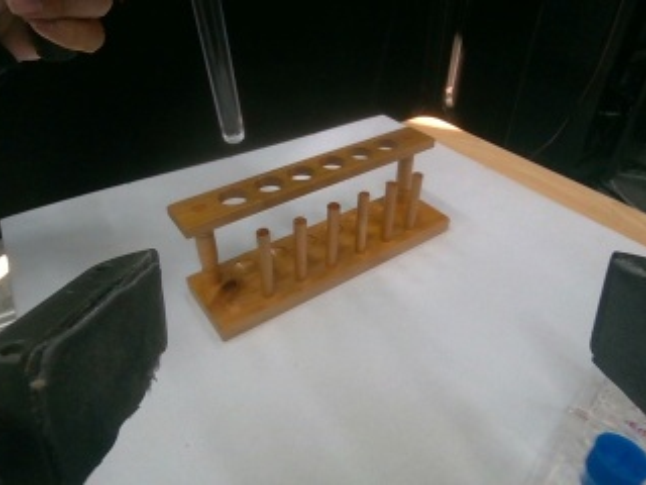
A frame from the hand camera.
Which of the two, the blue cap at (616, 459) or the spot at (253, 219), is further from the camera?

The spot at (253, 219) sits farther back.

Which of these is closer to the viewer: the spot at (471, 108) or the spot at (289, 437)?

The spot at (289, 437), by the look of it.

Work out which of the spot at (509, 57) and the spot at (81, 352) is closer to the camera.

The spot at (81, 352) is nearer the lens.

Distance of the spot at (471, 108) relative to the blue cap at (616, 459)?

~151.9 cm

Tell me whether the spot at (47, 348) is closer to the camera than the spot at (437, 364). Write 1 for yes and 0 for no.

1

